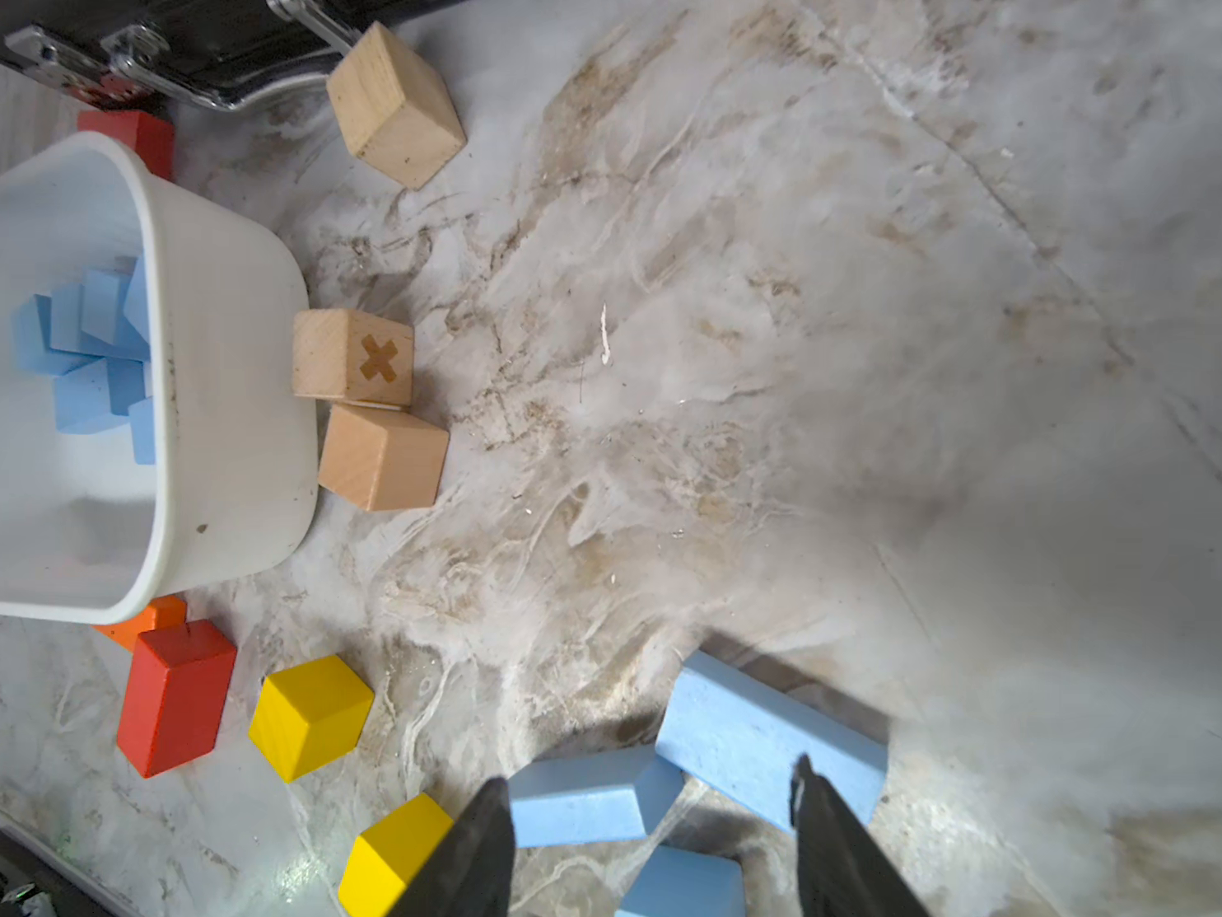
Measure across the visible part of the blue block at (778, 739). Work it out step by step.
Physical span ≈ 3.1 cm
Opposite edges: (744, 805), (798, 702)
Span in pixels = sqrt((798 - 744)^2 + (805 - 702)^2) = 116 px
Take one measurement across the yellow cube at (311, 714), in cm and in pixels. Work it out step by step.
Physical span ≈ 4.0 cm
Opposite edges: (288, 669), (334, 760)
Span in pixels = sqrt((334 - 288)^2 + (760 - 669)^2) = 102 px
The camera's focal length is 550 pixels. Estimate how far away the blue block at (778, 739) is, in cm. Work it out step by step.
Distance = focal length * physical span / span in pixels = 550 * 3.1 / 116 = 14.7 cm
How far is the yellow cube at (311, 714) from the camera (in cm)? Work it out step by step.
Distance = focal length * physical span / span in pixels = 550 * 4.0 / 102 = 21.6 cm
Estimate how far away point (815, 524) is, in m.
0.16
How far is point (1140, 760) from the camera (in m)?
0.13
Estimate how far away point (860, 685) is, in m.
0.16
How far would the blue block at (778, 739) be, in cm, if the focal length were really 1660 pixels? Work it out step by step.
Distance = focal length * physical span / span in pixels = 1660 * 3.1 / 116 = 44.4 cm
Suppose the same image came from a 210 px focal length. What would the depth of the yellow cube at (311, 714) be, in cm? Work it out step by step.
Distance = focal length * physical span / span in pixels = 210 * 4.0 / 102 = 8.2 cm
